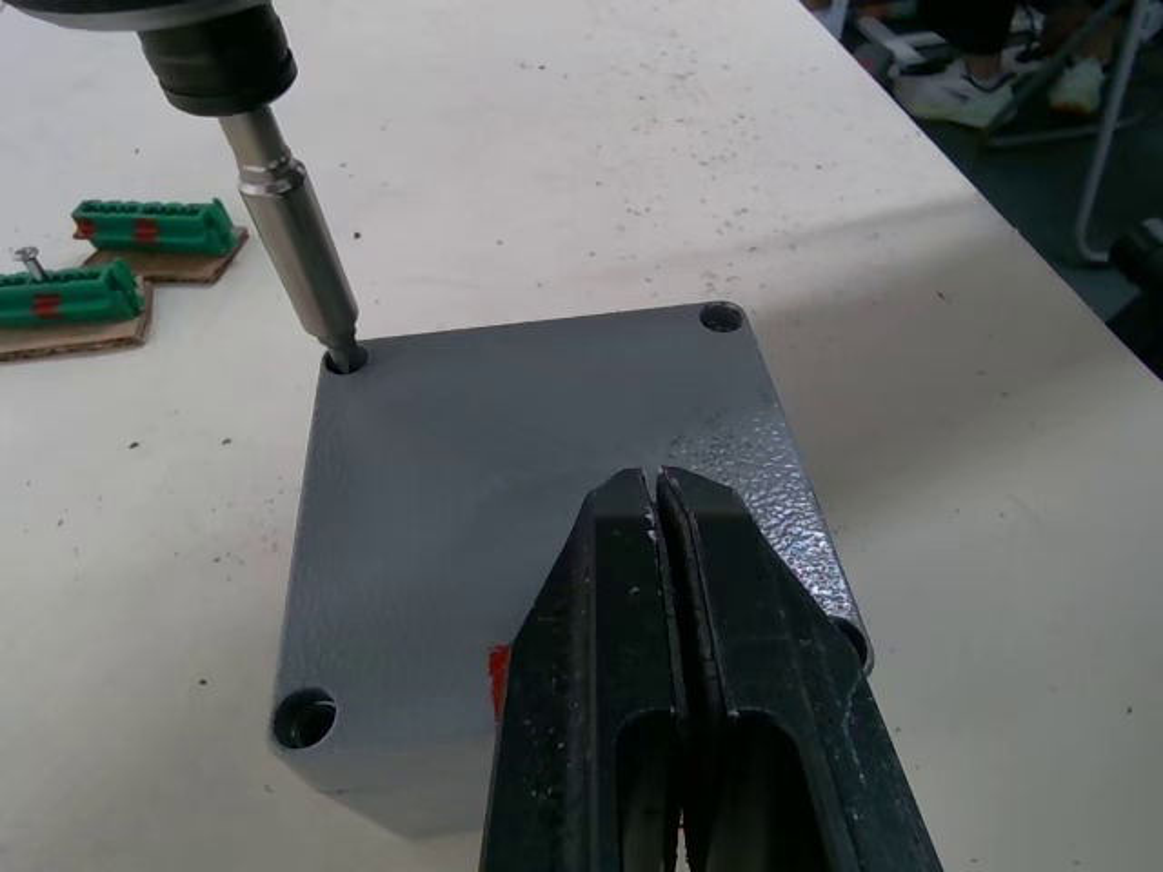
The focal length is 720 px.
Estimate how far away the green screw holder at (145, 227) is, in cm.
22.9
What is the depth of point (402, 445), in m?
0.115
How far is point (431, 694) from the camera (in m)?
0.090
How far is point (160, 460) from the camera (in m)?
0.185
